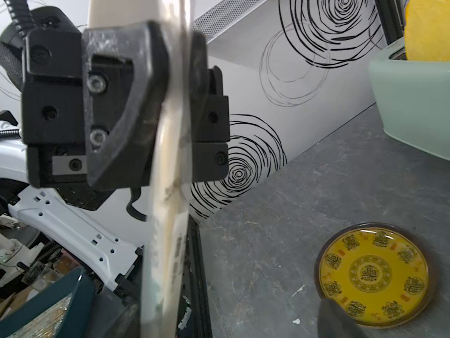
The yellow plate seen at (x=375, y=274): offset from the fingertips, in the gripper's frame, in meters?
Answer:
0.196 right / 0.207 down / 0.201 forward
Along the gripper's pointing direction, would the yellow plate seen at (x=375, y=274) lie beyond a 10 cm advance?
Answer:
Yes
